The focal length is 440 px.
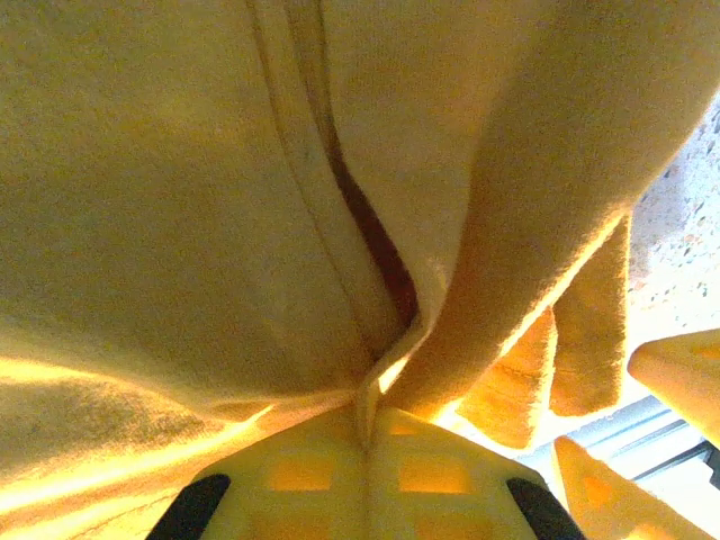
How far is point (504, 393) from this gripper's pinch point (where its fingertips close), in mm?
34

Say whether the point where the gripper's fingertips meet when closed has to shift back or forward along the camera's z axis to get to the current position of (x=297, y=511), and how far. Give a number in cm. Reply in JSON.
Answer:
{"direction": "back", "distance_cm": 3.5}

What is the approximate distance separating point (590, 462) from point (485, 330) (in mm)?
38

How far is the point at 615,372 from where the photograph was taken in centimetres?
11.1

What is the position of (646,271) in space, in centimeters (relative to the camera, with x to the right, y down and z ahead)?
(8.2, 0.1, 12.5)

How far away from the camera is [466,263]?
83 mm

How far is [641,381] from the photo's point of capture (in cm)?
11.0

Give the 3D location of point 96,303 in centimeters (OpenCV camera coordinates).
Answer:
(-4.0, 0.5, 6.6)

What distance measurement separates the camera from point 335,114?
7.0 centimetres

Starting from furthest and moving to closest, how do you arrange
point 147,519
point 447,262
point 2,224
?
point 147,519
point 447,262
point 2,224

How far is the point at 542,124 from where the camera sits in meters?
0.07

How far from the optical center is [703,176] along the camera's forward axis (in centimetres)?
11.4

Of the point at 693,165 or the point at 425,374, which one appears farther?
the point at 693,165

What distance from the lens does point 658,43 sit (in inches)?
2.72

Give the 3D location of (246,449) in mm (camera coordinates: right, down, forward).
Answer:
(-18, 29, 71)

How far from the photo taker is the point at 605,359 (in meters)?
0.11

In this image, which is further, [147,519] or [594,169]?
[147,519]

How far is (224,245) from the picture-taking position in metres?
0.07

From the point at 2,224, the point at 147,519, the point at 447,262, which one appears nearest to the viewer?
the point at 2,224

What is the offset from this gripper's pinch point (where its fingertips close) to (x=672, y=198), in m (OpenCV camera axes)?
(0.081, -0.053, 0.021)

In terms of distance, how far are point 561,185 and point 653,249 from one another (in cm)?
6.7

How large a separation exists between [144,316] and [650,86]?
3.52 inches

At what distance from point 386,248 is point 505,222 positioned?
0.072 ft

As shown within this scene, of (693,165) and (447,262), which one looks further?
(693,165)

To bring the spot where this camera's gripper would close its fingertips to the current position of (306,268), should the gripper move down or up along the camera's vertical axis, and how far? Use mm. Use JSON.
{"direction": "up", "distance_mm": 34}

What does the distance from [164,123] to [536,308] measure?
0.07m
